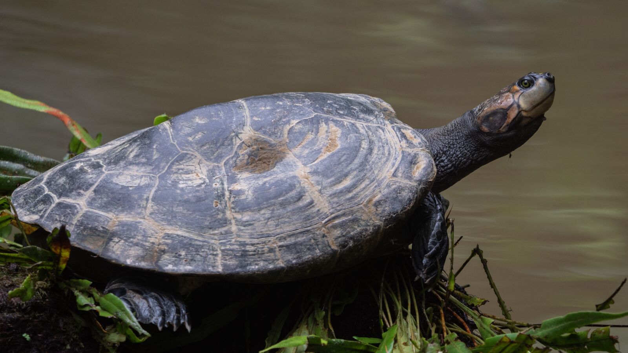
Let me check the distance from the turtle shell at (241, 187) to the twig at (492, 282). (Unit: cm) 24.0 cm.
What's the z-distance of the twig at (492, 282) from the camera? (Unit: cm) 55.5 cm.
How far should the jaws open to grab the twig at (492, 282)? (Unit: cm) 0.5 cm.
